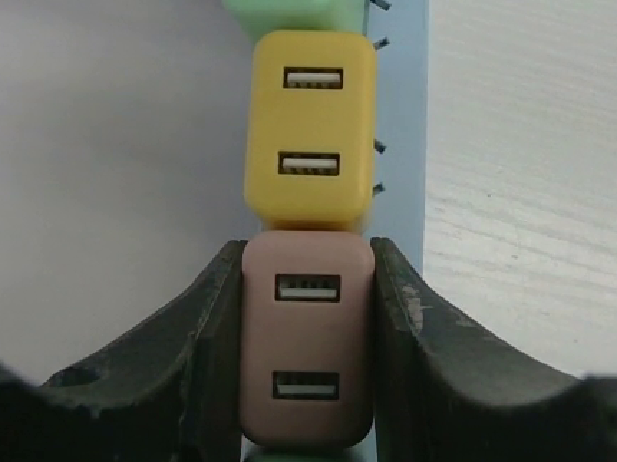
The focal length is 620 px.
(1) What is the Euclidean distance from the gripper fingertips to the yellow plug located at <310, 161>? (Unit: centimeters) Leave out the unit.
Solution: 3.3
